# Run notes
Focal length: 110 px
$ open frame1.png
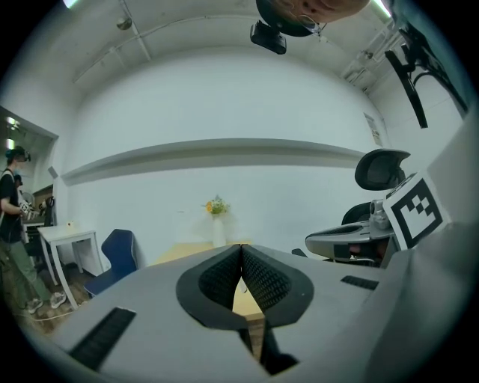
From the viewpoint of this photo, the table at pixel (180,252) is 69 cm away.
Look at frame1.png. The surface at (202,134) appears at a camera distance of 75 cm.
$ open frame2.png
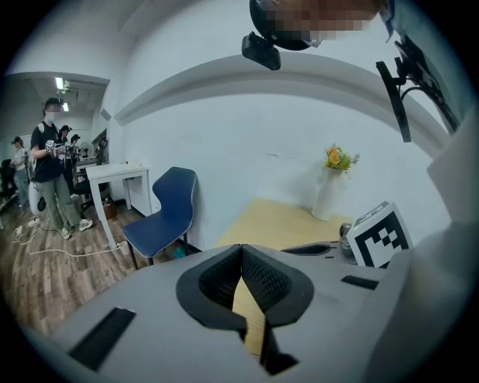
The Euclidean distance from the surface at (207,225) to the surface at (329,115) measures 114 cm.
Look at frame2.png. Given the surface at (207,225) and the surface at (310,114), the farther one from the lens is the surface at (207,225).
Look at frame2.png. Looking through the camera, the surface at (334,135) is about 46 cm away.
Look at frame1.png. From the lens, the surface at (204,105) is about 77 cm away.
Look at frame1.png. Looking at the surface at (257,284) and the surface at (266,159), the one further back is the surface at (266,159).
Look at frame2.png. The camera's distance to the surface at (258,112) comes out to 57 cm.
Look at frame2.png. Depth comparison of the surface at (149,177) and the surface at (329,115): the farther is the surface at (149,177).
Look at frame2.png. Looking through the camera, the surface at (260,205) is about 61 cm away.
